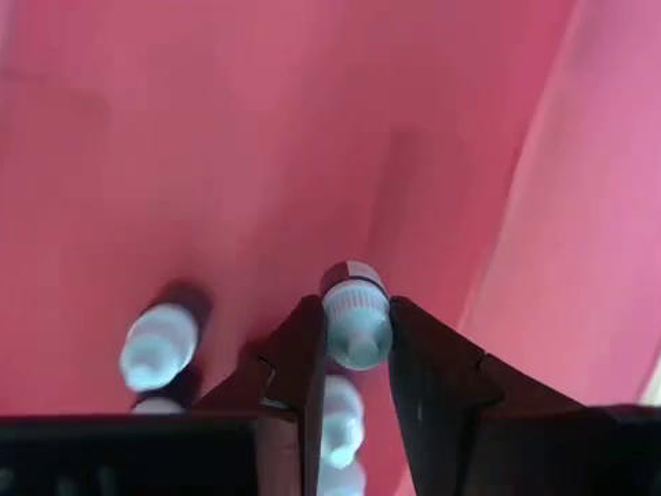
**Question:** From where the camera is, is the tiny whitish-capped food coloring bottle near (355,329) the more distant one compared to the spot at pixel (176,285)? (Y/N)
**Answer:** N

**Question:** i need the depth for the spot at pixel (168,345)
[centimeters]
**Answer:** The depth is 11.1 centimeters.

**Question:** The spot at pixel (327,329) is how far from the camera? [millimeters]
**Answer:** That's 94 millimeters.

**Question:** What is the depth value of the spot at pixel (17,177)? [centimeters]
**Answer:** Maybe 13.5 centimeters.

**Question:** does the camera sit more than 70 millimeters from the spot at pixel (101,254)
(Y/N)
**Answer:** Y

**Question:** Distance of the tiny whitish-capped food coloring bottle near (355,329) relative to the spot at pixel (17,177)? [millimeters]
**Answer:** Looks like 115 millimeters.

